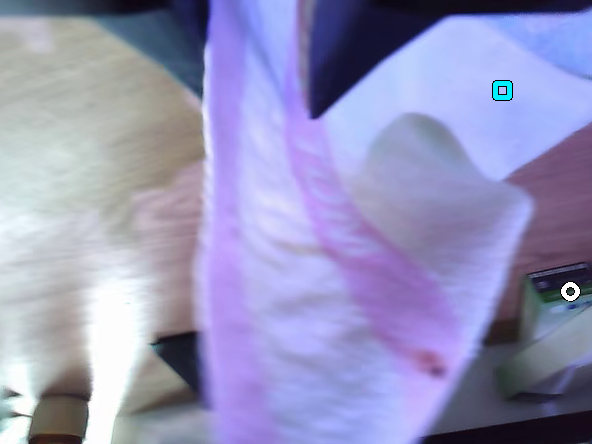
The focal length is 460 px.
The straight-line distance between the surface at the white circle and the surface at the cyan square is 22.0 centimetres.
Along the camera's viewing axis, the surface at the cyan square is 24.7 centimetres out.
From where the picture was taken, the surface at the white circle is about 38.6 centimetres away.
